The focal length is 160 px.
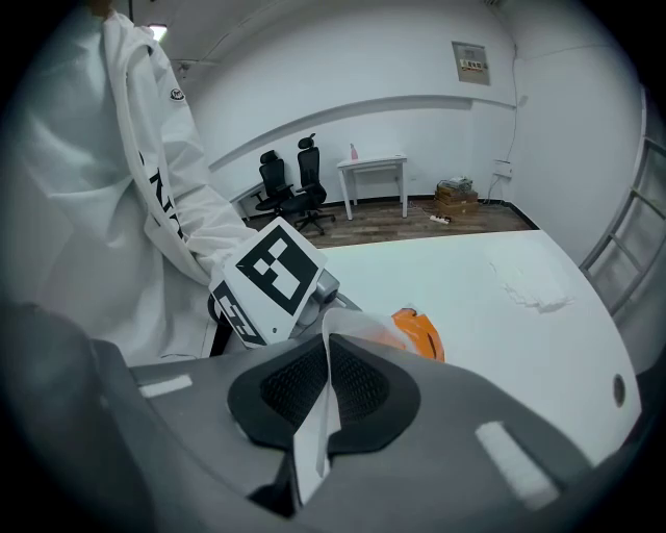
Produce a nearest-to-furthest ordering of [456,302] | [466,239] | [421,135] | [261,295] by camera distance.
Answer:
1. [261,295]
2. [456,302]
3. [466,239]
4. [421,135]

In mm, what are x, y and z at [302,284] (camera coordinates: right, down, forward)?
(-28, 17, 127)

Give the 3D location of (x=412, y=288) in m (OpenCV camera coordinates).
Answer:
(0.151, 0.049, 0.286)

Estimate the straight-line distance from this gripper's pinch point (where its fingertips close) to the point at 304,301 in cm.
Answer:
3.3

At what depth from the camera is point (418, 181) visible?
5.812ft

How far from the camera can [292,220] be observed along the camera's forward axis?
2.352 meters

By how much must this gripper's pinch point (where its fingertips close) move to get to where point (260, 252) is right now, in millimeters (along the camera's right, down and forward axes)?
(-48, -62, 1)

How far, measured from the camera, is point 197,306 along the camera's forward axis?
0.711 ft

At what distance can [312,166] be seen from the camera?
1584 millimetres

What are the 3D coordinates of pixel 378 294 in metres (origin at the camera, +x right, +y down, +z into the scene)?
(0.085, 0.060, 0.301)

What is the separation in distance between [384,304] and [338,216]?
6.550 ft

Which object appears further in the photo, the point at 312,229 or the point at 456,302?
the point at 312,229

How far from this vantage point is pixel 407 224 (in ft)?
5.296

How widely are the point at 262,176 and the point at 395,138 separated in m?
1.997

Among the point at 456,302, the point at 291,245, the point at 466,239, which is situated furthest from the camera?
the point at 466,239

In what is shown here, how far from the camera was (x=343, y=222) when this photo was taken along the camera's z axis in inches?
78.00

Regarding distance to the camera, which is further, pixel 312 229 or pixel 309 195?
pixel 312 229

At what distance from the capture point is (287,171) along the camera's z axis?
2.098 m

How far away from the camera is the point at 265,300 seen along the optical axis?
100 millimetres

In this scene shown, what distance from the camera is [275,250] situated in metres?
0.117

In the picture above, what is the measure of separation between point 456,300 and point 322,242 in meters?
1.642

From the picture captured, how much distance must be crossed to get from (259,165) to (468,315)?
288.8 centimetres

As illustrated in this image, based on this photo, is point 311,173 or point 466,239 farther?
point 311,173

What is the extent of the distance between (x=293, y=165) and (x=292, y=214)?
0.783 m

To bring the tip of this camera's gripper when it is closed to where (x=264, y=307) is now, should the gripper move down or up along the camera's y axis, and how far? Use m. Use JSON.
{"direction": "up", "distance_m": 0.023}

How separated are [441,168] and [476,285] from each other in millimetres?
2104

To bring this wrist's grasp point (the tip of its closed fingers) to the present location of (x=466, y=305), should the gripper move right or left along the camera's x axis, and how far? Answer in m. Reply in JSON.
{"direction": "right", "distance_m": 0.241}
